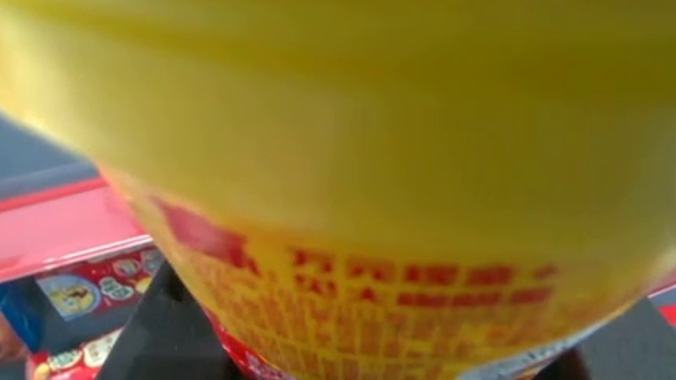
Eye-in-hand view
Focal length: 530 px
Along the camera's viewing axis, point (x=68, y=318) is 24.9 inches out.
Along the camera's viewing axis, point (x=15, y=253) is 10.1 inches out.
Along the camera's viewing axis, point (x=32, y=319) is 23.9 inches out.
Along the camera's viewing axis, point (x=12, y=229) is 9.9 inches out.
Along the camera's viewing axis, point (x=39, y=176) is 10.1 inches out.
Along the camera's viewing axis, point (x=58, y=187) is 10.0 inches out.
